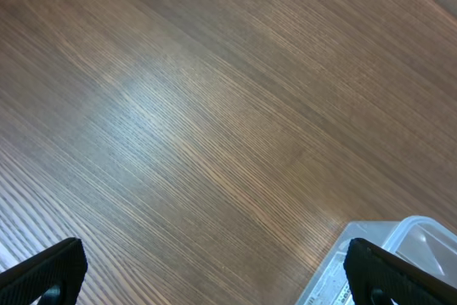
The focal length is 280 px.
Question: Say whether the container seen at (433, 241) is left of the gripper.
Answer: no

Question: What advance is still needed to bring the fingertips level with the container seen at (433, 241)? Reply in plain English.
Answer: The fingertips would come level with the container seen at (433, 241) after a forward move of 16.9 cm.

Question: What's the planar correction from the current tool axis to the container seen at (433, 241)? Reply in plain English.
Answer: To center the container seen at (433, 241) on the tool axis, the gripper moves 25.1 cm right and 15.9 cm down.

